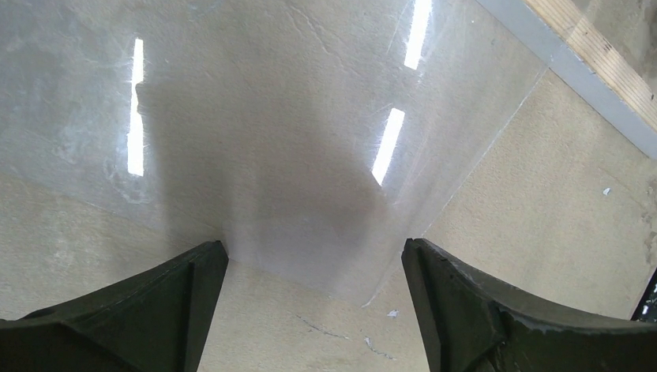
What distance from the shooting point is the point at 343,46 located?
144 mm

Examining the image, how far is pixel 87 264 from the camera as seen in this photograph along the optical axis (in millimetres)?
137

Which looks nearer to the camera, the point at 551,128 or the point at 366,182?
the point at 366,182

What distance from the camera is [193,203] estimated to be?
0.469 feet

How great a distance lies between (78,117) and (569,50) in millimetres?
210

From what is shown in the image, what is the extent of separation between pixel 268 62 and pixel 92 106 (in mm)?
66

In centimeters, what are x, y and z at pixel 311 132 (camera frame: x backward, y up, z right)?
(-15.0, 2.4, -0.7)

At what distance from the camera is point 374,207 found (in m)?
0.170

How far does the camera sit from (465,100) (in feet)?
0.554

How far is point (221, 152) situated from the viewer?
0.141 metres

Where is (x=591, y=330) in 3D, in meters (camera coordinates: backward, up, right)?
(-0.047, -0.021, 0.037)

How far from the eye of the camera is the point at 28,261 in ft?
0.428

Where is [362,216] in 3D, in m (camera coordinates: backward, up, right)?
(-0.169, -0.015, 0.017)

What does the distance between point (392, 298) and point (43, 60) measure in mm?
185

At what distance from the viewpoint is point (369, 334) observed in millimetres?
192

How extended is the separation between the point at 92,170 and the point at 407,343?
0.609ft

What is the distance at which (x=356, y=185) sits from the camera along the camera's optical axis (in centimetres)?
16.3

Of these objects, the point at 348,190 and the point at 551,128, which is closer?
the point at 348,190

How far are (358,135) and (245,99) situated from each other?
53 millimetres

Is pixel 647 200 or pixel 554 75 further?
pixel 647 200

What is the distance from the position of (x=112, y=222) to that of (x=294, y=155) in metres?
0.078

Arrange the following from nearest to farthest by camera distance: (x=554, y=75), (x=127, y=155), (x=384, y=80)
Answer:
1. (x=127, y=155)
2. (x=384, y=80)
3. (x=554, y=75)

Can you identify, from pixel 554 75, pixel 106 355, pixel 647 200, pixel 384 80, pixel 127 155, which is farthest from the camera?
pixel 647 200
